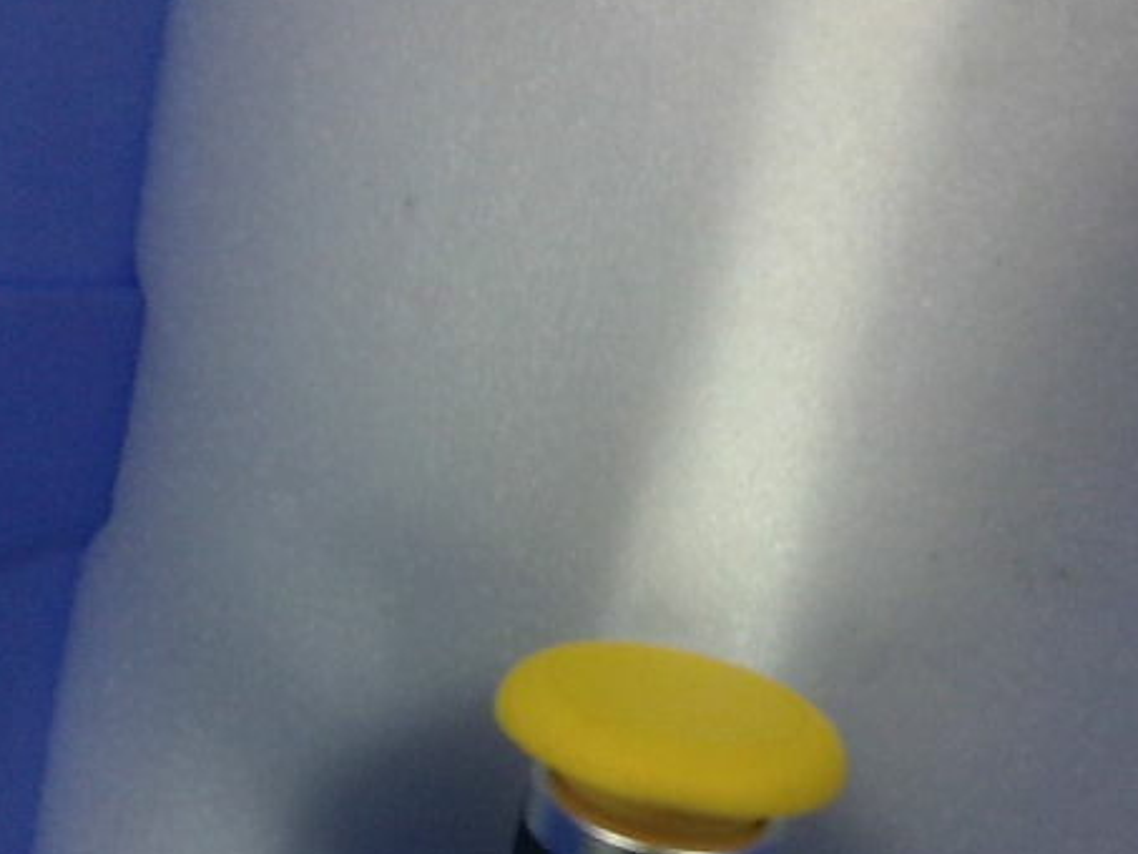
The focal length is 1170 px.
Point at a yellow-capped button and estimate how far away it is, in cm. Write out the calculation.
Position in the image: (671, 742)
Opposite edges: (496, 701), (840, 787)
Size in pixels = sqrt((840 - 496)**2 + (787 - 701)**2) = 355 px
True size ~ 4.3 cm
Depth = focal length * true size / size in pixels = 1170 * 4.3 / 355 = 14.2 cm
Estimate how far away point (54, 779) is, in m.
0.170
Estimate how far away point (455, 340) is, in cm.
15.2
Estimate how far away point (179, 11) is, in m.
0.147
